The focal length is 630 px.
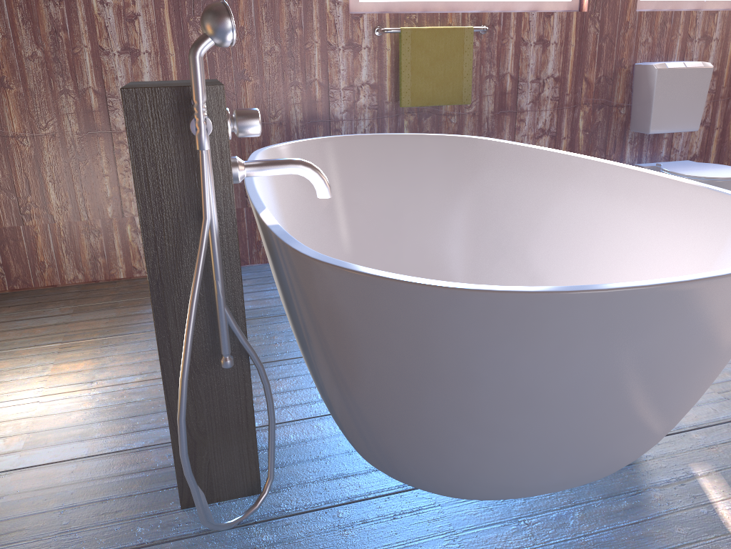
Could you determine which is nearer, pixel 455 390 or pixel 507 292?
pixel 507 292

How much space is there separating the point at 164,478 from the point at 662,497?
122cm

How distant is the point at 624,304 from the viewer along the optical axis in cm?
101

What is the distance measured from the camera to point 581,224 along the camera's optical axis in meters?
2.11

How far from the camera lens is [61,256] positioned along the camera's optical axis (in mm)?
2947

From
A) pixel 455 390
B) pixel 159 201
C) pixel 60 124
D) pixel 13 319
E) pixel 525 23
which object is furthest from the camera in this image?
pixel 525 23

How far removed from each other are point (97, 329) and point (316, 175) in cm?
146

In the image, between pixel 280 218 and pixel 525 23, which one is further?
pixel 525 23

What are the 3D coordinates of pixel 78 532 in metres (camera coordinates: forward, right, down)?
(1.43, -0.65, 0.58)

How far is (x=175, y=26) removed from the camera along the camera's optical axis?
9.07 feet

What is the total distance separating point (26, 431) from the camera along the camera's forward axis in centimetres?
181

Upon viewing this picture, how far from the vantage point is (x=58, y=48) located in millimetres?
2675

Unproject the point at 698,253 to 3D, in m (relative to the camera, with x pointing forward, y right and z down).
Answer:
(1.64, 0.87, -0.05)

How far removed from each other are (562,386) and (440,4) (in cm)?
249

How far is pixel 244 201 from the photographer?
309cm

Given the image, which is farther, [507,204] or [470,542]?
[507,204]

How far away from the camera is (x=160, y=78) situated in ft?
9.24

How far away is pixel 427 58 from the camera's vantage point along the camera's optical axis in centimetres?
300

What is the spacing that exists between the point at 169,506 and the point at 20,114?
2.01 m

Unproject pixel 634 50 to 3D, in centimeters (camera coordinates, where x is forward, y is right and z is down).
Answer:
(338, 144, -120)

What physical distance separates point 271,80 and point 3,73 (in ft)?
3.68

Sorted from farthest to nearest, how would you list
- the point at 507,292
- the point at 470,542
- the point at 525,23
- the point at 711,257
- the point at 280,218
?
the point at 525,23 → the point at 280,218 → the point at 711,257 → the point at 470,542 → the point at 507,292

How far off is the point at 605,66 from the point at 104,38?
2.49 metres
